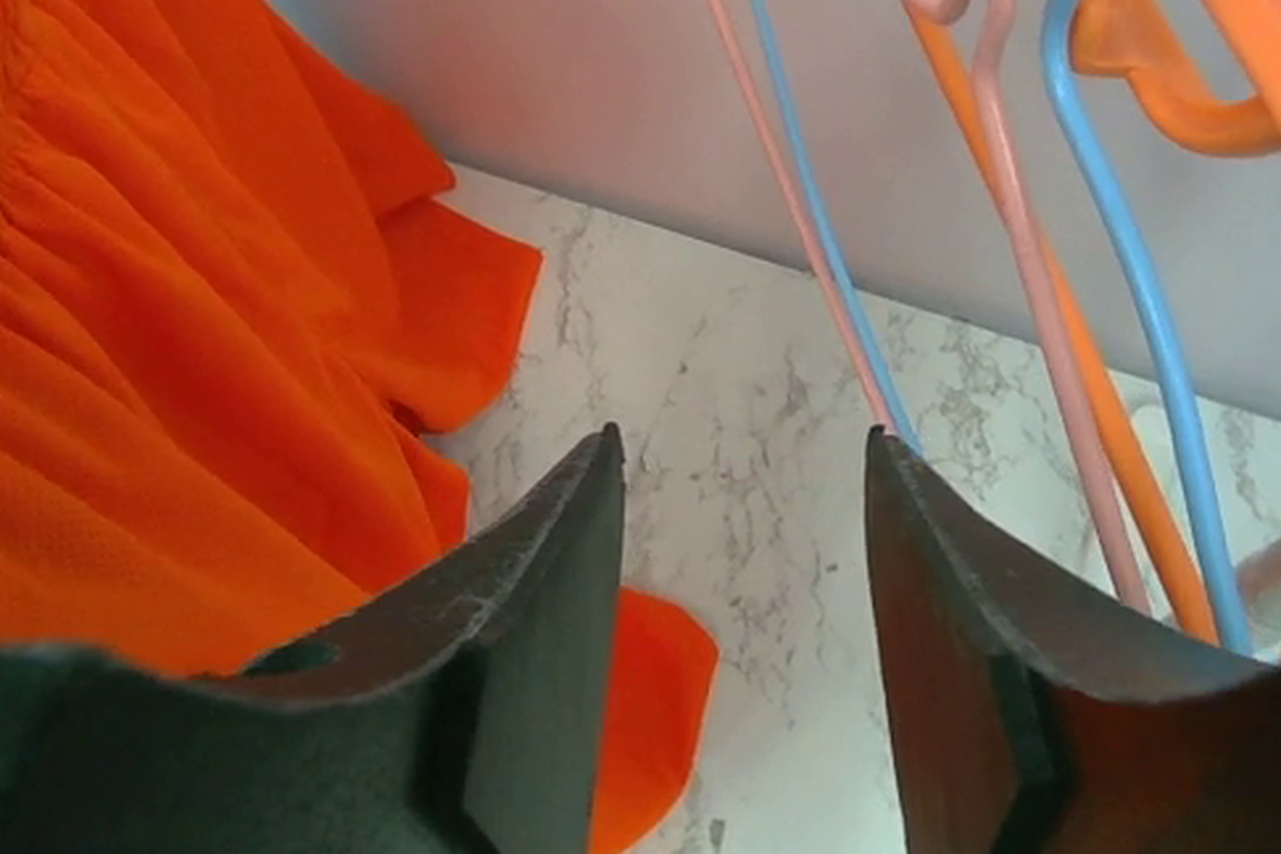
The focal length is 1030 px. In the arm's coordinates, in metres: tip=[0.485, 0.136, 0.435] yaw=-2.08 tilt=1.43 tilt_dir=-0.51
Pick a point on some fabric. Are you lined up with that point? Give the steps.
Fabric: at (209, 304)
Spot straight below the gripper: (743, 816)
Gap right in the image ≈ -0.136 m
Gap up in the image ≈ 0.079 m
Image right, in the arm's axes = (cos(yaw), sin(yaw)) = (cos(-2.08), sin(-2.08)) = (-0.487, -0.873)
Image up, in the arm's axes = (-sin(yaw), cos(yaw)) = (0.873, -0.487)
Move = gap right × image right + gap up × image up = -0.136 × (-0.487, -0.873) + 0.079 × (0.873, -0.487) = (0.135, 0.080) m
Goal = tip + move = (0.485, 0.136) + (0.135, 0.080) = (0.620, 0.216) m
Length of the move = √(0.135² + 0.080²) = 0.157 m
Lined up (within 0.02 m)? 0.157 ≥ 0.02, so no
